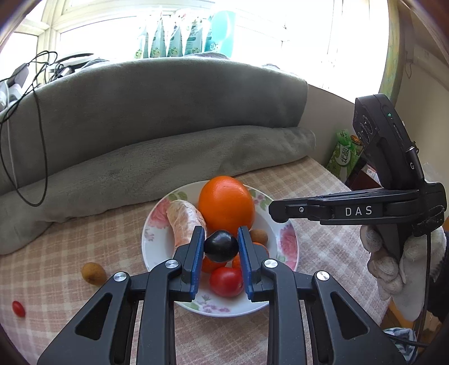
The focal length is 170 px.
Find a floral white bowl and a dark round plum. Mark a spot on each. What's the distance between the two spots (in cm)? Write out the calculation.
Floral white bowl: pixel (158, 240), depth ≈ 17.6 cm
Dark round plum: pixel (220, 245), depth ≈ 11.1 cm
Offset in the image plane ≈ 7.2 cm
Depth offset = 17.6 - 11.1 = 6.5 cm
Total distance = √(offset in the image plane² + depth offset²) = √(7.2² + 6.5²) = 9.7 cm
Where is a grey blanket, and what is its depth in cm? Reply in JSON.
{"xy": [130, 132], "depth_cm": 21.7}
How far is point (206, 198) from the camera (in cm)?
19.0
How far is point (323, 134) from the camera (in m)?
0.524
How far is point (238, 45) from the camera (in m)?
0.888
